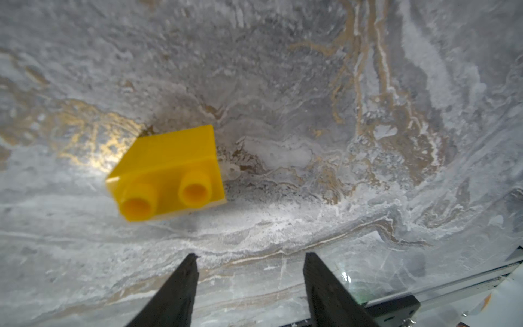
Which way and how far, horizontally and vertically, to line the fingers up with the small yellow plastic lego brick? 3 centimeters left and 6 centimeters up should do it.
